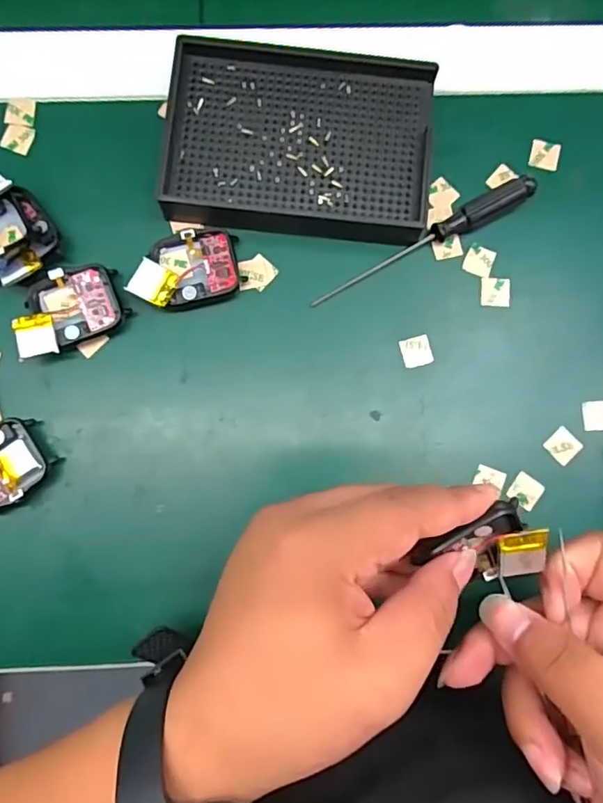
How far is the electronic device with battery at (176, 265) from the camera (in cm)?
28.6
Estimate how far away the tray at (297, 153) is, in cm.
29.3
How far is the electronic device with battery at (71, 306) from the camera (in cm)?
28.3
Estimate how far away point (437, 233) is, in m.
0.286
